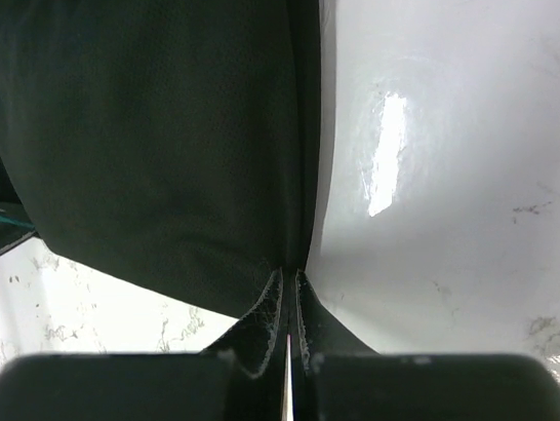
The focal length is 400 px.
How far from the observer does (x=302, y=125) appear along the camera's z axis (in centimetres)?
13.3

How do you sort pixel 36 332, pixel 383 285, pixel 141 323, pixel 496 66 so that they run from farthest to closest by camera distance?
pixel 36 332 → pixel 141 323 → pixel 383 285 → pixel 496 66

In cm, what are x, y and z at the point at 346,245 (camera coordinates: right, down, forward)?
(2.3, 1.2, 13.7)

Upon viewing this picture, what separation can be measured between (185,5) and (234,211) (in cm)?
7.1

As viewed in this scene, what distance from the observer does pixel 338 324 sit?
9.2cm

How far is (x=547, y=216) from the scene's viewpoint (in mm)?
101

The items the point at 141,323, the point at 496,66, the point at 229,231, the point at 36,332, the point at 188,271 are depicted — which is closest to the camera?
the point at 496,66

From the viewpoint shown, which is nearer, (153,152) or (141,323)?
(153,152)

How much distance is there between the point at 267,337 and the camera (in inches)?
3.34

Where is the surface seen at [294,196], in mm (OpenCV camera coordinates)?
(5, -5, 139)

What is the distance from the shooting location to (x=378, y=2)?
0.11 m

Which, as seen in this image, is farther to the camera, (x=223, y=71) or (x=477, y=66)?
(x=223, y=71)

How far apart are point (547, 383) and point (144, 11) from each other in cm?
15.6

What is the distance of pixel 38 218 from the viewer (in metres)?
0.23

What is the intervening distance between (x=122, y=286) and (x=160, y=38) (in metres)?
0.14

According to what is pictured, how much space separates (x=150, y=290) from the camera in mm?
199

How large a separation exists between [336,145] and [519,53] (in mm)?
55

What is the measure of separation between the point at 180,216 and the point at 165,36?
67 millimetres

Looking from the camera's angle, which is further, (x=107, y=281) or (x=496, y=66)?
(x=107, y=281)

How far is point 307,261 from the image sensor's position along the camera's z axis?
0.487 ft

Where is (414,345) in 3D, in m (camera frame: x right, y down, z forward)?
(0.046, 0.046, 0.132)

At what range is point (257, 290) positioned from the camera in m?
0.16

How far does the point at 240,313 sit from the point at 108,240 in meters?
0.08
